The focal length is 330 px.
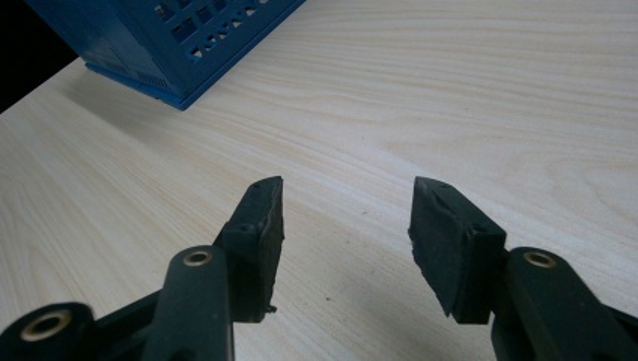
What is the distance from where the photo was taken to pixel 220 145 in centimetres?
23.1

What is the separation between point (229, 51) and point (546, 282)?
0.957 feet

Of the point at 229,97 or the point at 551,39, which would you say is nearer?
the point at 551,39

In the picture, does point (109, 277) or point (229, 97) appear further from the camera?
point (229, 97)

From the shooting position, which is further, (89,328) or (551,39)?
(551,39)

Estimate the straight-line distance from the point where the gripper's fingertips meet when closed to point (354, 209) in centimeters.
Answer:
5.4

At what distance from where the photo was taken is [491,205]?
0.144 m

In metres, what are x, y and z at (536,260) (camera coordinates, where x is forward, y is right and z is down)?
(0.067, 0.045, 0.017)

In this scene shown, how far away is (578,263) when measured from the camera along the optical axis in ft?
0.397

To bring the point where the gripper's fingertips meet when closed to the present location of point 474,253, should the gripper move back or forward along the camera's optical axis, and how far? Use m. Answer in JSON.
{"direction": "back", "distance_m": 0.043}

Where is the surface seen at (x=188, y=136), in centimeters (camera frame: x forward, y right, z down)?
(25.0, -9.9, -3.4)

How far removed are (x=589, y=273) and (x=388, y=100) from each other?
0.437ft

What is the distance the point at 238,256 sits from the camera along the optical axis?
7.2 centimetres

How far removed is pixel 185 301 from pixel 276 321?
0.095 meters

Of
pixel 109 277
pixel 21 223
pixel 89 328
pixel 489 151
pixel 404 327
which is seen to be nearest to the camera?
pixel 89 328

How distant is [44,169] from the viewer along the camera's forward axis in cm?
28.9

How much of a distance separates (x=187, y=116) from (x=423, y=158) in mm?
193

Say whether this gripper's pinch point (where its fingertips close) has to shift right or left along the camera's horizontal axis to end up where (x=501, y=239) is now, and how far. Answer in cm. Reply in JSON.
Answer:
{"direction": "right", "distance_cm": 2.9}

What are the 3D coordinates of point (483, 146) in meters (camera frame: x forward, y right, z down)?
(0.164, 0.083, -0.017)

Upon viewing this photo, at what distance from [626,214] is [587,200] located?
12 millimetres

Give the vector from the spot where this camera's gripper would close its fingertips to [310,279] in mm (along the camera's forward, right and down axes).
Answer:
(37, -12, 39)

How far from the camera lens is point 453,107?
0.607 ft

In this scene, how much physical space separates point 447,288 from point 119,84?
1.271ft

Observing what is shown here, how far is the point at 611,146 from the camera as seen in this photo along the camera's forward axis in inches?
5.64

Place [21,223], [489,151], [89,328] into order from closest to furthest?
[89,328] < [489,151] < [21,223]

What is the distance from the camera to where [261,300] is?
0.248ft

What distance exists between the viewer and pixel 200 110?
26.6 cm
